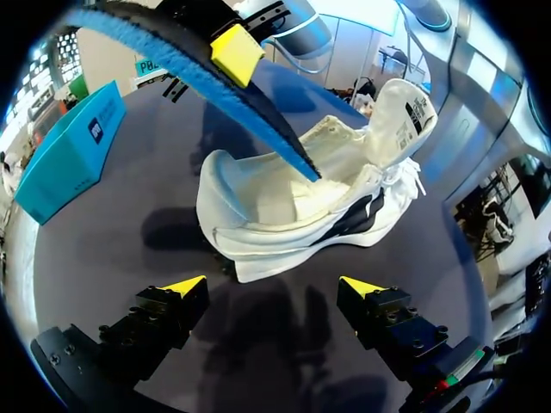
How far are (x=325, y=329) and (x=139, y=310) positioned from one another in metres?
0.169

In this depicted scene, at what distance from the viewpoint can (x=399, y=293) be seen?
0.235 ft

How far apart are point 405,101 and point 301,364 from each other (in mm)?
263

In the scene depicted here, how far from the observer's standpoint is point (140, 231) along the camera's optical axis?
0.642ft

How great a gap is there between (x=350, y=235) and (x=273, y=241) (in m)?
0.102

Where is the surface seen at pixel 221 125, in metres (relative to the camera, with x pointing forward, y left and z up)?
(0.321, 0.103, 0.169)

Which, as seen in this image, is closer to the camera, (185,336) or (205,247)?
(185,336)

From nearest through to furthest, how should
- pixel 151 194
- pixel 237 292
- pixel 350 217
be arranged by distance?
pixel 350 217 → pixel 237 292 → pixel 151 194

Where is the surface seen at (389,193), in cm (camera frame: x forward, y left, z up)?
(17.3, -12.9, 2.0)

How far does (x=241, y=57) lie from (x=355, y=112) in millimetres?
444

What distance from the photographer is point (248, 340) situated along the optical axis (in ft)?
0.475

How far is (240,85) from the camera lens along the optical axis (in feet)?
0.217

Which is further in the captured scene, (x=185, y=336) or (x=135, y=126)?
(x=135, y=126)

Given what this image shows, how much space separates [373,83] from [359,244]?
2.788 metres

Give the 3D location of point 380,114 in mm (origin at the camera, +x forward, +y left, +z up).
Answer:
(130, -99, 89)

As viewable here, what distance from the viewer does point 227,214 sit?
10.2 centimetres

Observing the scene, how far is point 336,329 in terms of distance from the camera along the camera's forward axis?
15.2 centimetres

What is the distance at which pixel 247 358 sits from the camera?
5.28 inches

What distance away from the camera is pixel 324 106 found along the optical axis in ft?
1.281

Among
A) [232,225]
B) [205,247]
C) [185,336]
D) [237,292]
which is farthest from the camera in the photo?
[205,247]

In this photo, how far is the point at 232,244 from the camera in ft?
0.408

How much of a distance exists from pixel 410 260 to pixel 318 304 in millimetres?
149

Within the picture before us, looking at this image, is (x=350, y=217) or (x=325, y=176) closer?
(x=350, y=217)
